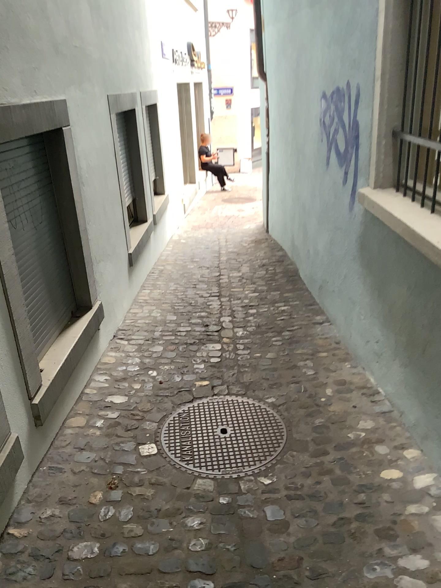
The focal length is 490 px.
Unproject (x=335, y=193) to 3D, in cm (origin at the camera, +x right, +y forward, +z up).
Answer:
(88, 369, 72)

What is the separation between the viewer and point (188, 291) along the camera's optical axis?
4676 mm

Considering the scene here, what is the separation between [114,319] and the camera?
3.92 metres

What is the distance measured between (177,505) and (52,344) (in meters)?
1.16

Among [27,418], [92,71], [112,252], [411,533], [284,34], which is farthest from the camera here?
[284,34]

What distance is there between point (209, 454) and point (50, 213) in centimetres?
164

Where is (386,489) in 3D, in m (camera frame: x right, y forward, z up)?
(0.73, 2.14, -0.88)

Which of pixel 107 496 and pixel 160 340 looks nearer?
pixel 107 496

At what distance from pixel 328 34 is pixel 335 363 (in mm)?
2369

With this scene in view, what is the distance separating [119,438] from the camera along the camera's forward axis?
2590 mm

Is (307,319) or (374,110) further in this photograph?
(307,319)

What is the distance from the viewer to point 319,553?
187 centimetres

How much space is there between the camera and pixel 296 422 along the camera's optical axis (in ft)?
8.81

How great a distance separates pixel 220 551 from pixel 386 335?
1495 millimetres

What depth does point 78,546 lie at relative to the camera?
1.93m

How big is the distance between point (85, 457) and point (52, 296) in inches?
36.6

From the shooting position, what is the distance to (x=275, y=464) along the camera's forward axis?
2.38 m

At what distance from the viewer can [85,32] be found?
3.34 m

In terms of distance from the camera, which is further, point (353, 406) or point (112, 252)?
point (112, 252)

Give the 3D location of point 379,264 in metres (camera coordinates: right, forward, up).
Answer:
(0.94, 2.87, 0.14)

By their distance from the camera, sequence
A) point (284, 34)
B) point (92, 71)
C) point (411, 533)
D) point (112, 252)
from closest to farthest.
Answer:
1. point (411, 533)
2. point (92, 71)
3. point (112, 252)
4. point (284, 34)

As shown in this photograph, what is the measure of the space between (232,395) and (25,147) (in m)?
1.83

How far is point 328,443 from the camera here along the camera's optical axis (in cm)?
248
